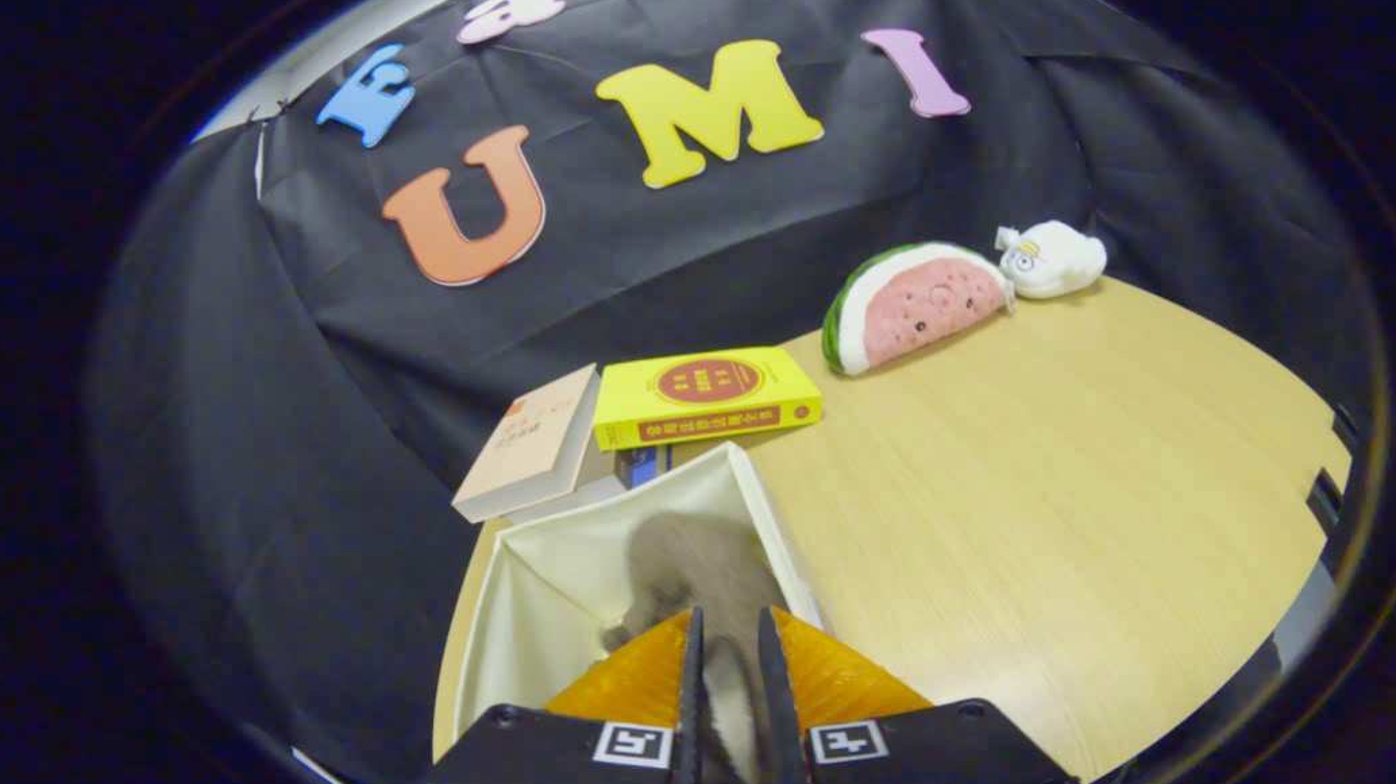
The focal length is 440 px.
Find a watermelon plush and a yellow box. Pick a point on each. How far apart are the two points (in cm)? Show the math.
Watermelon plush: pixel (918, 296), depth ~ 51.2 cm
Yellow box: pixel (713, 393), depth ~ 50.5 cm
Gap across the image ~ 30.3 cm
Depth gap = 51.2 - 50.5 = 0.7 cm
Distance = sqrt(gap across the image**2 + depth gap**2) = sqrt(30.3**2 + 0.7**2) = 30.3 cm
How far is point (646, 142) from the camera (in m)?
0.599
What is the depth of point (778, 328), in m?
0.827
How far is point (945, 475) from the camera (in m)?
0.366
